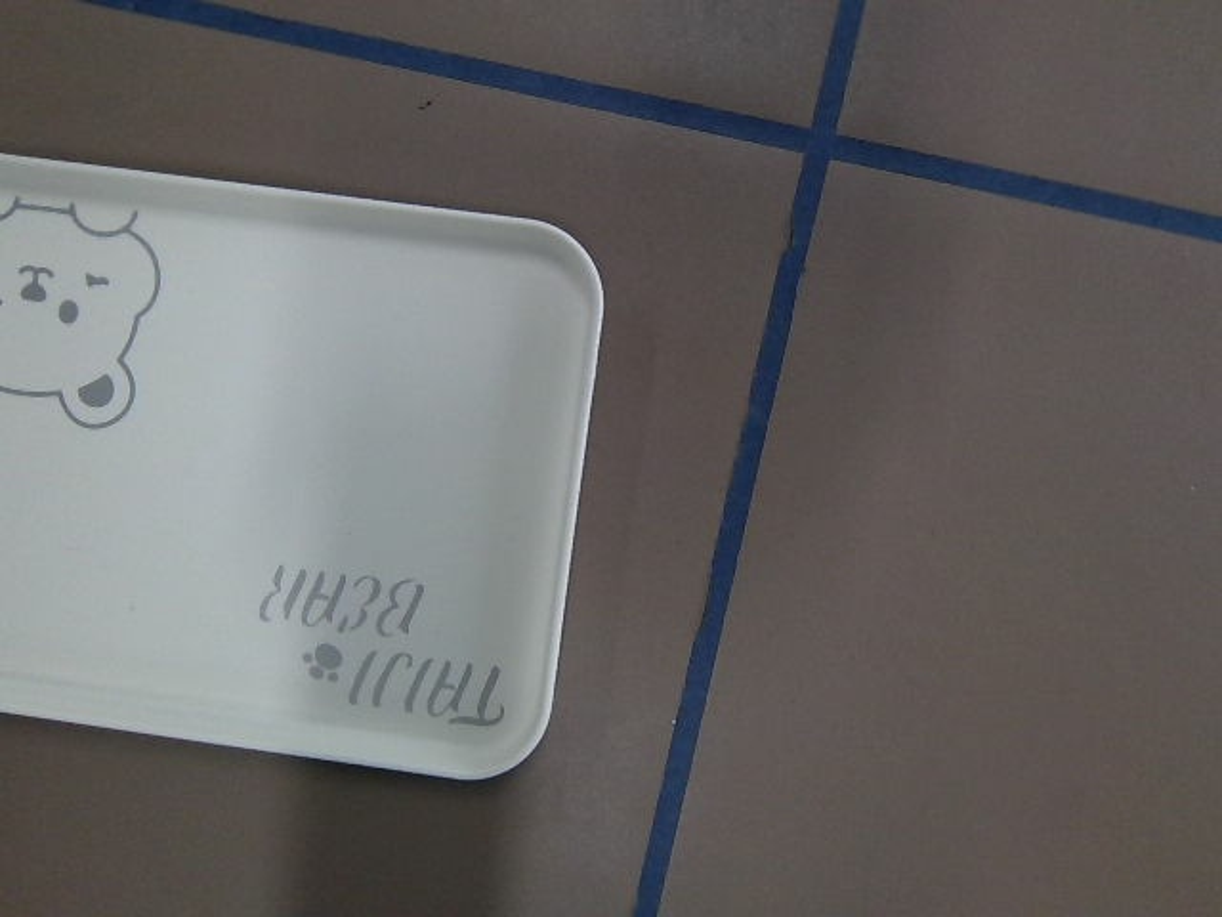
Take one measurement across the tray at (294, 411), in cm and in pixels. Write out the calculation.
Physical size ≈ 22.7 cm
Opposite edges: (238, 746), (306, 193)
Size in the image = √((306 - 238)² + (746 - 193)²) = 557 px
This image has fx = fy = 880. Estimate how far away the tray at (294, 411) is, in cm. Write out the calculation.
Depth = focal length · physical size / size in the image = 880 · 22.7 / 557 = 35.9 cm
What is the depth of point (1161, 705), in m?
0.357
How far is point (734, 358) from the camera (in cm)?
35.8
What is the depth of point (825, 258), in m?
0.357
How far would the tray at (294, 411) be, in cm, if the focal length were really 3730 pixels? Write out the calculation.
Depth = focal length · physical size / size in the image = 3730 · 22.7 / 557 = 152.0 cm
